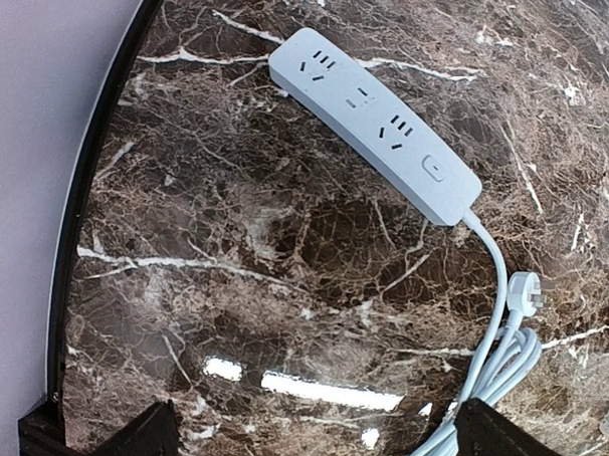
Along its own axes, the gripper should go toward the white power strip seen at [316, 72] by 0.002 m left and 0.104 m up.
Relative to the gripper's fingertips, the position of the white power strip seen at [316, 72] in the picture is higher.
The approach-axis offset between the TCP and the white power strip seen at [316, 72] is 0.179 m.
